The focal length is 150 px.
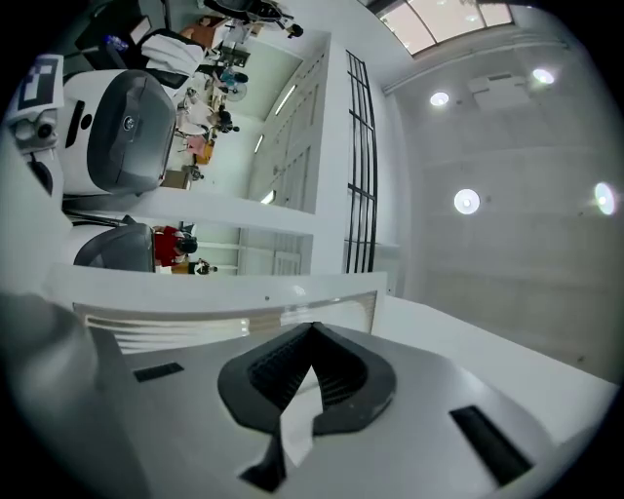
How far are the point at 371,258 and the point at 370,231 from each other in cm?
46.2

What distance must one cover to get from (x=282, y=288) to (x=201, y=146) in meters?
5.763

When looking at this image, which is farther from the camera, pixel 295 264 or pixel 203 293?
pixel 295 264

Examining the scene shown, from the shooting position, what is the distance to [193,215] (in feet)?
2.992

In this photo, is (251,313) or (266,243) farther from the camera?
(266,243)

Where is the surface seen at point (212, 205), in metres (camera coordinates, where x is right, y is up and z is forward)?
(-0.766, 0.346, 0.973)

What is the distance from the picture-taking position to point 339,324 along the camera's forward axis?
0.283 m

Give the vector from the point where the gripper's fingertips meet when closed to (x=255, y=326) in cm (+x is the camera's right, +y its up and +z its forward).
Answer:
(-6.8, -4.7, 7.0)

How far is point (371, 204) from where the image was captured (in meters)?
2.391

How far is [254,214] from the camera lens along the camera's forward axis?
1.168 meters

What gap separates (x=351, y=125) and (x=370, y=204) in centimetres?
149.2

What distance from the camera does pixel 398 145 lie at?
3.215 metres

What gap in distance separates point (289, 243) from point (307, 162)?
1.379 m

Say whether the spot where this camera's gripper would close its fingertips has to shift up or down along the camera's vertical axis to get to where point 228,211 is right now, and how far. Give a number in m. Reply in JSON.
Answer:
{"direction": "up", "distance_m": 0.363}

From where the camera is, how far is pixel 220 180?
4.912 meters

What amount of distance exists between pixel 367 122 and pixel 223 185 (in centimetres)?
531.0

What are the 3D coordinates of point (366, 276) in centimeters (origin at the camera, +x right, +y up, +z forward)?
(12.4, -6.0, 33.0)

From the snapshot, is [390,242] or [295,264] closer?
[295,264]

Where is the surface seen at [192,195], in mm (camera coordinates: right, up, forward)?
(-895, 411, 885)

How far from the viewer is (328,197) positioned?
1.590 metres

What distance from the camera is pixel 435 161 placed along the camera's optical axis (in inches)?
102.38

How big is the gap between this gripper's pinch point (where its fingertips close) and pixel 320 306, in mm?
157

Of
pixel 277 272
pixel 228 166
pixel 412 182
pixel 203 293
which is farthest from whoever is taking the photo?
pixel 228 166

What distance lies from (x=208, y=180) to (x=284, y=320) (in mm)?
6578

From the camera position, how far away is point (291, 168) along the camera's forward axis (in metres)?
2.738

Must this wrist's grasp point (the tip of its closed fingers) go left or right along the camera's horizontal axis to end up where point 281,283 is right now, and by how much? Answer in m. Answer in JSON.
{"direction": "left", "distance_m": 0.039}

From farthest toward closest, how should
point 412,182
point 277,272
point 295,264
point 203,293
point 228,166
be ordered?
point 228,166, point 412,182, point 277,272, point 295,264, point 203,293
